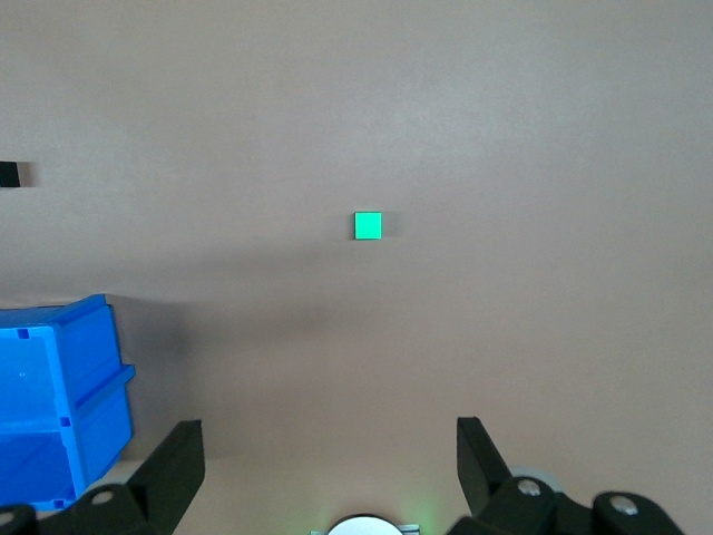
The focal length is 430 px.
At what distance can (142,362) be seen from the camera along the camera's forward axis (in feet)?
2.207

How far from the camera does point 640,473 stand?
68.7cm

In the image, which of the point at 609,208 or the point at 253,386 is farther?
the point at 253,386

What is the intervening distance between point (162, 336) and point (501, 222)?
53.5 cm

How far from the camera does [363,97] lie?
1.890ft

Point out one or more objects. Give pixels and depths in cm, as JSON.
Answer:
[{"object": "black cube", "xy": [9, 174], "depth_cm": 60.1}, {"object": "green cube", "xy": [368, 225], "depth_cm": 59.1}]

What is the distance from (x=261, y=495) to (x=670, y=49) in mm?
887

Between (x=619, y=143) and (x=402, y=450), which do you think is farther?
(x=402, y=450)

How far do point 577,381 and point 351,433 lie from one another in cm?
36.0

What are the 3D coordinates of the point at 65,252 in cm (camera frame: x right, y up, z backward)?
(-43.8, 2.5, -63.7)

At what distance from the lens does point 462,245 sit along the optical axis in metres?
0.616

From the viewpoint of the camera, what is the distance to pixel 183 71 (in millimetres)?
576

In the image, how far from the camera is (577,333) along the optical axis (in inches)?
25.19

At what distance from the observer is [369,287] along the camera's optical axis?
63.4 cm

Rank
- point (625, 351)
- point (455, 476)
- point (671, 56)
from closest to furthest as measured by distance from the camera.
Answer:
1. point (671, 56)
2. point (625, 351)
3. point (455, 476)

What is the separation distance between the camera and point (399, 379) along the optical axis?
0.665m

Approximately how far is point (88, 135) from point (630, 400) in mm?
890

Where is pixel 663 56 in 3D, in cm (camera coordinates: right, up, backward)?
(39.3, 27.5, -55.3)
